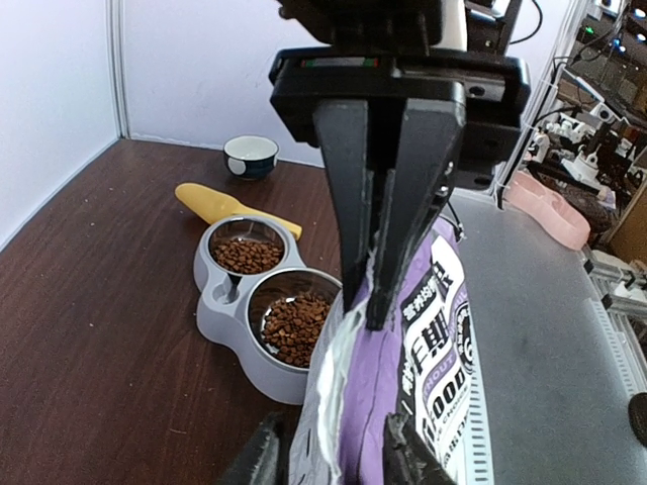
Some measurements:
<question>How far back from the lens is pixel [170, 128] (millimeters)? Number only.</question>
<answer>784</answer>
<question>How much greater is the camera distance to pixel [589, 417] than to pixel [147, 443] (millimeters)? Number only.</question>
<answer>91</answer>
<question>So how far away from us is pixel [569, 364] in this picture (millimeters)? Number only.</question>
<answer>459</answer>
